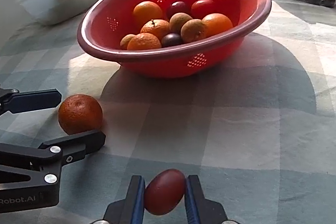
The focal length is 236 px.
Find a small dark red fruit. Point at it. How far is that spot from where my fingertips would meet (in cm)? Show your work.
Where the fingertips would meet: pixel (166, 187), depth: about 12.9 cm
Small dark red fruit: pixel (164, 191), depth: about 11.6 cm
Forward = object depth - fingertip depth = 11.6 - 12.9 = -1.3 cm
Right of the fingertips: about -0.1 cm
Down from the fingertips: about -0.1 cm
Distance = sqrt(forward^2 + right^2 + down^2) = sqrt((-1.3)^2 + (-0.1)^2 + (-0.1)^2) = 1.3 cm
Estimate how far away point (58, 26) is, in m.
0.38
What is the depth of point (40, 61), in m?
0.31
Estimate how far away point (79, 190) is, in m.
0.16
